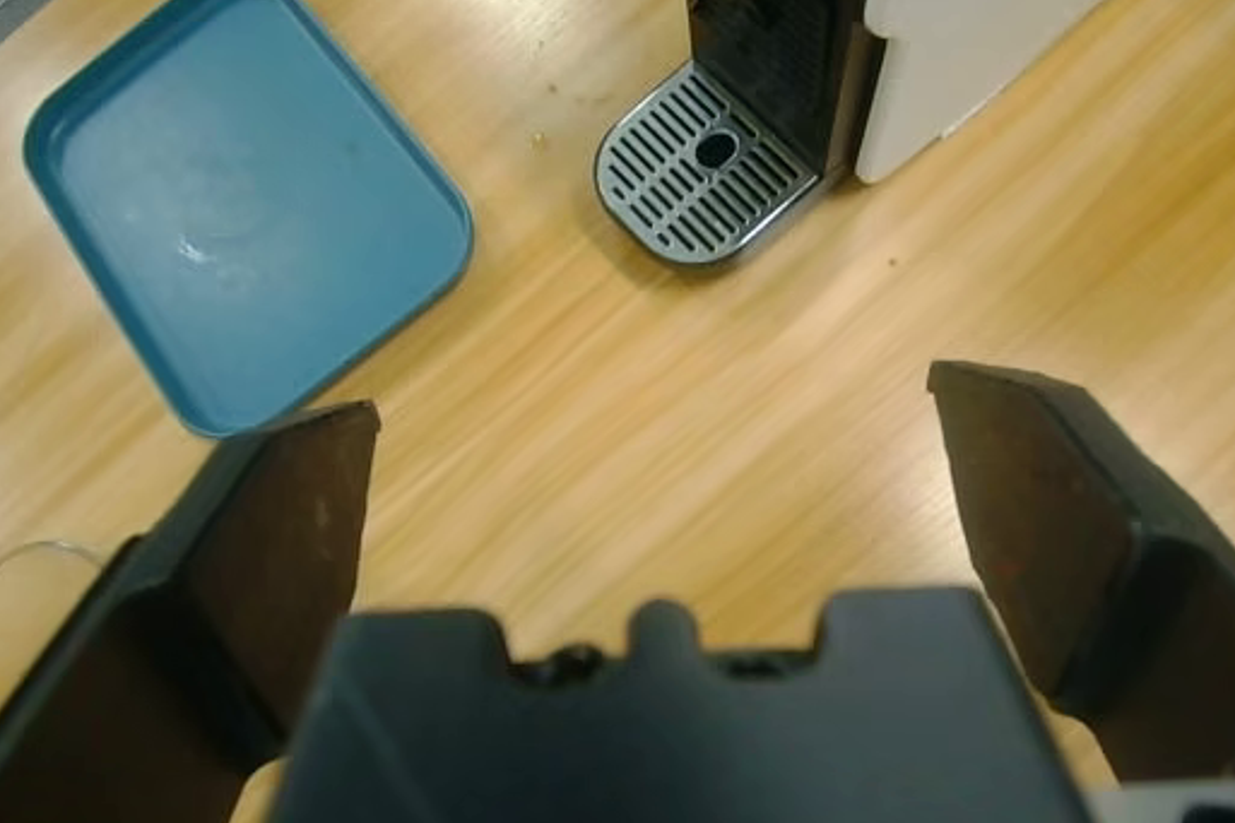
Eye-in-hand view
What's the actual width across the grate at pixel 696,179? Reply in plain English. From the image, the width of the grate at pixel 696,179 is estimated at 8.0 cm.
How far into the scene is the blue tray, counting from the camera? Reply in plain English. The distance from the camera to the blue tray comes out to 36.0 cm.
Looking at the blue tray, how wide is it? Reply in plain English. Edge to edge, the blue tray spans 17.0 cm.
